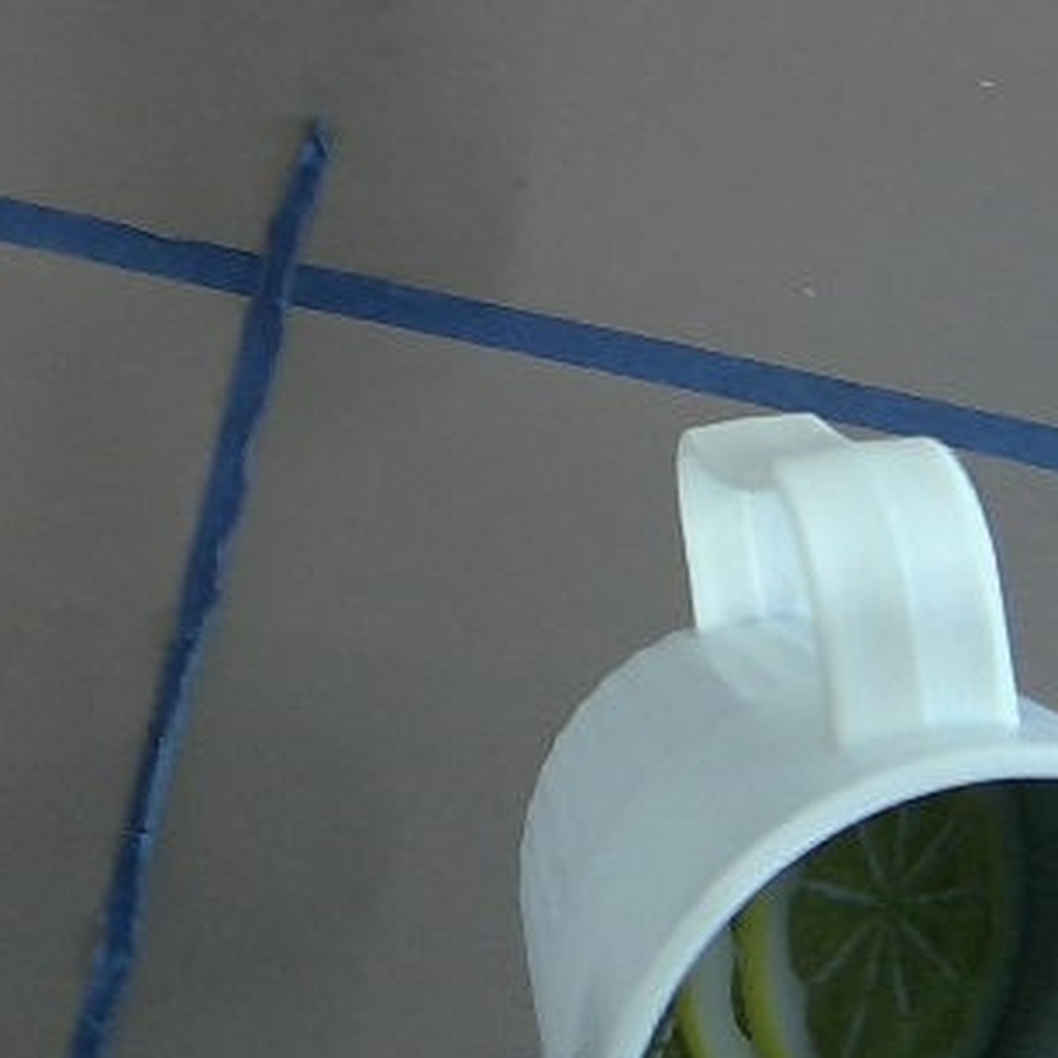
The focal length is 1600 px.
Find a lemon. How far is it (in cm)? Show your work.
Position in the image: (880, 935)
Opposite edges: (739, 954), (1014, 954)
Size in the image = 1014 - 739 = 275 px
Real size: about 4.0 cm
Distance = focal length * real size / size in the image = 1600 * 4.0 / 275 = 23.3 cm
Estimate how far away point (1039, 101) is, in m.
0.366
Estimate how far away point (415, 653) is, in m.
0.371
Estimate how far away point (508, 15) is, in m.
0.356
